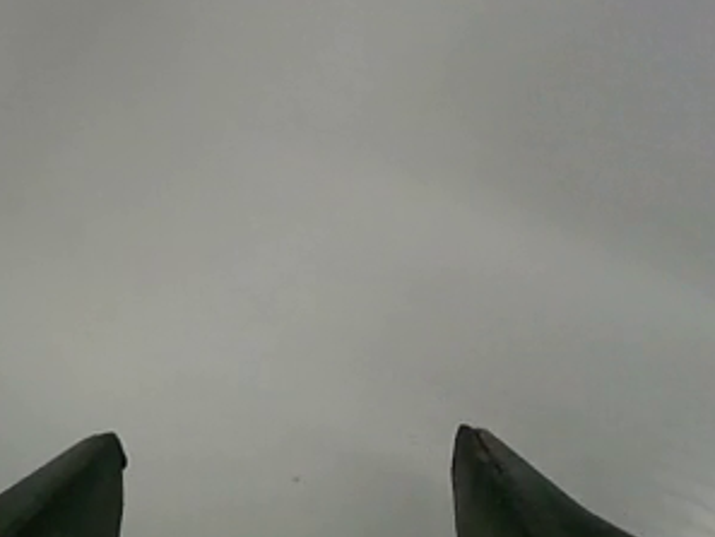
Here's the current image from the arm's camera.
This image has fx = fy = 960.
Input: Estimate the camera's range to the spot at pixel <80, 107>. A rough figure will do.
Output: Around 0.33 m.
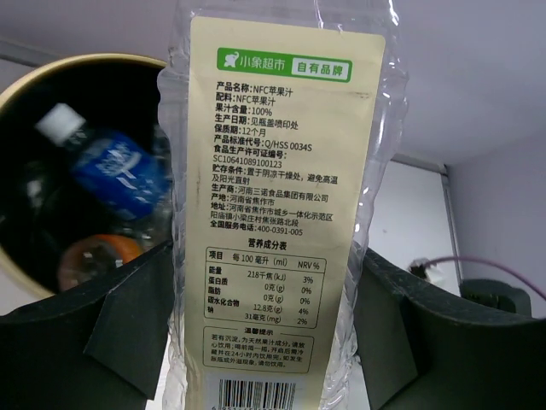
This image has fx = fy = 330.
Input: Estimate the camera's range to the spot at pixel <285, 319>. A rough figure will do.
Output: Around 0.12 m.
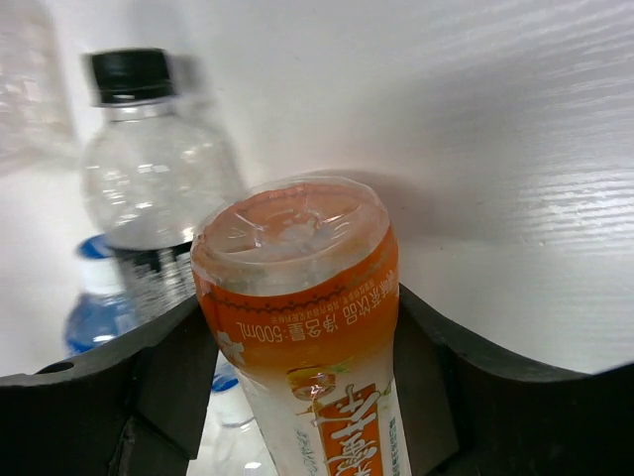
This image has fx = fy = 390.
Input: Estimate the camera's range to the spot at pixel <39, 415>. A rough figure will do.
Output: Around 0.05 m.
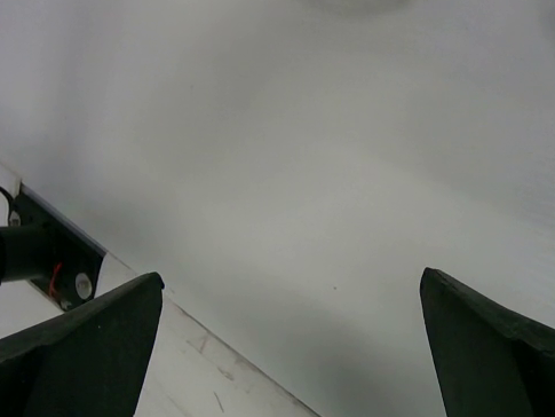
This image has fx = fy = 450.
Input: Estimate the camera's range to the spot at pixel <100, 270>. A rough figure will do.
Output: Around 0.49 m.
